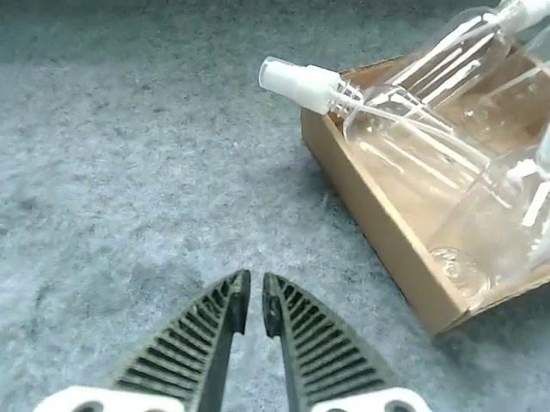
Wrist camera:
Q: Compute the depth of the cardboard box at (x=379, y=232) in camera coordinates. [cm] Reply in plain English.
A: Relative to the camera, the cardboard box at (x=379, y=232) sits at a depth of 20.5 centimeters.
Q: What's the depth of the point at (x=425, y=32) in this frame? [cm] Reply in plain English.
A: The camera sees the point at (x=425, y=32) at a depth of 33.4 centimeters.
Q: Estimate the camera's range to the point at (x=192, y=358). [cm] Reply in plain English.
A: From the viewpoint of this photo, the point at (x=192, y=358) is 8.9 centimeters away.
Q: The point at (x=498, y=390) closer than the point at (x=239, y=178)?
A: yes
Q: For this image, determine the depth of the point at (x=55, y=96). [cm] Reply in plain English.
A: The camera is separated from the point at (x=55, y=96) by 28.4 centimeters.
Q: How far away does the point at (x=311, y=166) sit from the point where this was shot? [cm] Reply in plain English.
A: The camera sees the point at (x=311, y=166) at a depth of 25.4 centimeters.
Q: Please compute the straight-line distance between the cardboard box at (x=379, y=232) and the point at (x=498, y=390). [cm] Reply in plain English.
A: Taking depth into account, the cardboard box at (x=379, y=232) and the point at (x=498, y=390) are 9.2 centimeters apart.
